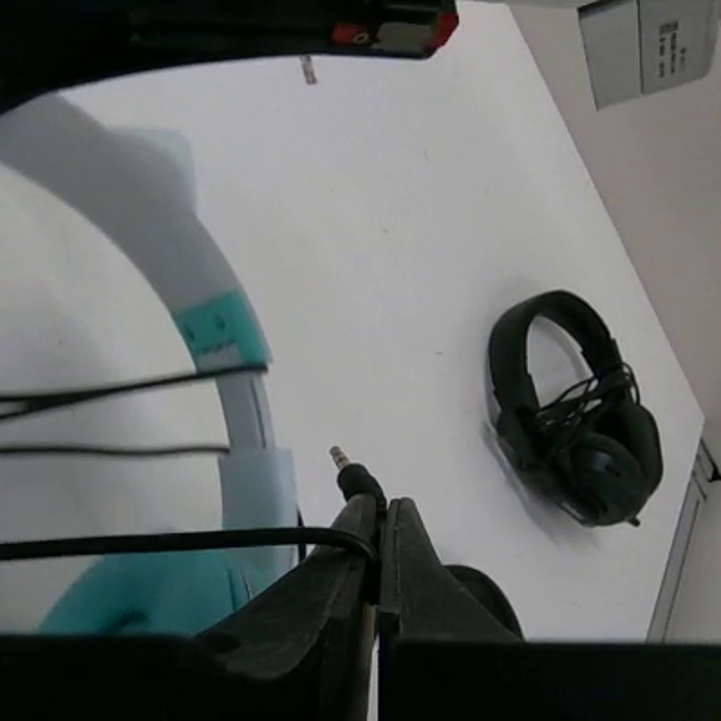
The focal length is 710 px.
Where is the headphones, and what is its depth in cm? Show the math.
Position in the image: (588, 450)
Edges: (518, 306), (621, 521)
Size in pixels = √((621 − 518)² + (521 − 306)²) = 238 px
True size ≈ 17.9 cm
Depth = focal length × true size ÷ size in pixels = 710 × 17.9 ÷ 238 = 53.4 cm
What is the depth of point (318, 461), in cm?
39.5
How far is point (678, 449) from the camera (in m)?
0.78
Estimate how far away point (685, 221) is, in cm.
71.2
